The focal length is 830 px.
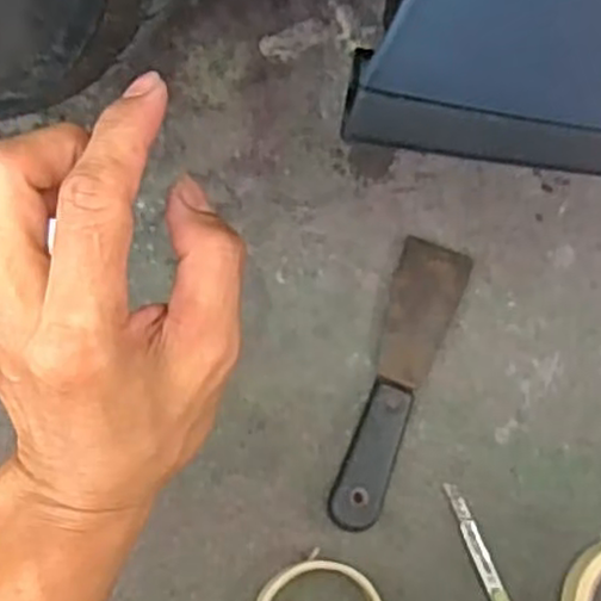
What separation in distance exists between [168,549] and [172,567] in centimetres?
1.1

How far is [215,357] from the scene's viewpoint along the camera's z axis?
265 millimetres

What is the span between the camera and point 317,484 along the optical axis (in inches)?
20.91

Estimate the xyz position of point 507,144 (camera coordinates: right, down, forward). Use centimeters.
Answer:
(9.1, -6.8, 39.2)

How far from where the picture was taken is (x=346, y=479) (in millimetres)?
523

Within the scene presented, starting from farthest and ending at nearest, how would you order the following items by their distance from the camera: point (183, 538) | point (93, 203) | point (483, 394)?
point (483, 394), point (183, 538), point (93, 203)

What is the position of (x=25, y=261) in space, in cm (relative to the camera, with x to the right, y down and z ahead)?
(-8.0, -1.1, 23.7)

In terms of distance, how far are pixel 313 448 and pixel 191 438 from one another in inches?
10.58

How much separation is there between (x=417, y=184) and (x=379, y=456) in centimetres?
19.1

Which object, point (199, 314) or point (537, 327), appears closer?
point (199, 314)

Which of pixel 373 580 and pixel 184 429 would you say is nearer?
pixel 184 429

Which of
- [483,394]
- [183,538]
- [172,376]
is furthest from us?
[483,394]

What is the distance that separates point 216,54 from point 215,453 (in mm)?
274

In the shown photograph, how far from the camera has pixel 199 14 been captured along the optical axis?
59.3 cm

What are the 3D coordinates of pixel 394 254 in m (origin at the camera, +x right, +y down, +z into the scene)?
(0.061, -0.029, 0.575)

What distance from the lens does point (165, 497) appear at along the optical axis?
50.9 cm

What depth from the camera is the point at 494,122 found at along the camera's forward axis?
1.278 ft

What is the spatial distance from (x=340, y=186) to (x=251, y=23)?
131mm

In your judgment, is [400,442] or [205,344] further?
[400,442]

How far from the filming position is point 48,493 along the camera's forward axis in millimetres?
273

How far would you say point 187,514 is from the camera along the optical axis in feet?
1.676

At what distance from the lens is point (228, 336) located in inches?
10.51

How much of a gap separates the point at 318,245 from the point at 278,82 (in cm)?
11.7
